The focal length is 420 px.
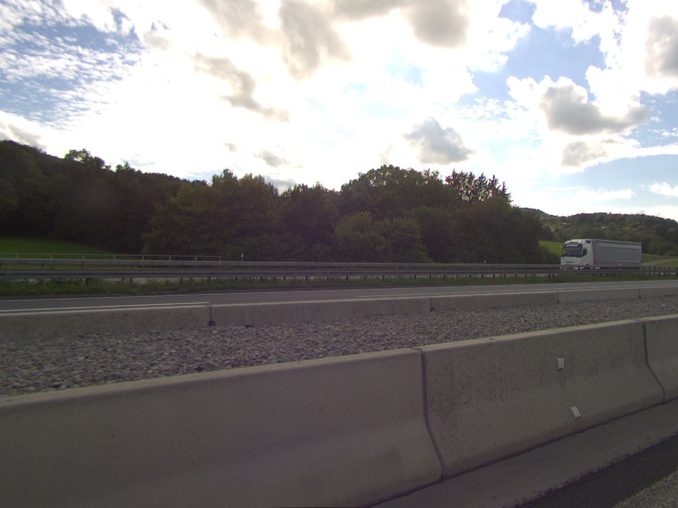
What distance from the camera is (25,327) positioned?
147 inches

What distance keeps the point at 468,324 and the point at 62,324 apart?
14.9 feet

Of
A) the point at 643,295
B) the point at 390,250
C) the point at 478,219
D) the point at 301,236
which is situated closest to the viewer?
the point at 643,295

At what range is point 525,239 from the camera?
209 ft

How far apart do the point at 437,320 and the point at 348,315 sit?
3.90 feet

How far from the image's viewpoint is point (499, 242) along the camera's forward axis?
195 feet

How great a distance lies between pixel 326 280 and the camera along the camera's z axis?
22.3 meters

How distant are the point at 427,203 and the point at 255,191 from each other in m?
32.6

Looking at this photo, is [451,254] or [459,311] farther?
[451,254]

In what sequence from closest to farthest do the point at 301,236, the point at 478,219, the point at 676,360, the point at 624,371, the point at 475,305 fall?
the point at 624,371, the point at 676,360, the point at 475,305, the point at 301,236, the point at 478,219

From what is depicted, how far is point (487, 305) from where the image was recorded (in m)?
7.37

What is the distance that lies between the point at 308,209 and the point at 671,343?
41.6 meters

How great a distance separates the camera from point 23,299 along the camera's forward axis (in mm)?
5757

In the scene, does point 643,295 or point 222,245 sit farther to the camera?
point 222,245

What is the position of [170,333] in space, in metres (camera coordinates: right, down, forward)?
(-1.69, 0.77, 4.10)

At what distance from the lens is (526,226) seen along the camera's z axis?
6249 centimetres

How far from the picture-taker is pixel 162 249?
38.6m

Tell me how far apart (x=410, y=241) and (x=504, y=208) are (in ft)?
55.1

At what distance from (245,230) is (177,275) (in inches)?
869

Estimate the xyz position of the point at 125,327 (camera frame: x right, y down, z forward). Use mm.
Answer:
(-2202, 733, 4194)

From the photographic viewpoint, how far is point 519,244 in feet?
216

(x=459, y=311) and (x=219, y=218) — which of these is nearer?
(x=459, y=311)

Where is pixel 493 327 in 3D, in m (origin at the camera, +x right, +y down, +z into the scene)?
(1.85, 0.84, 5.12)
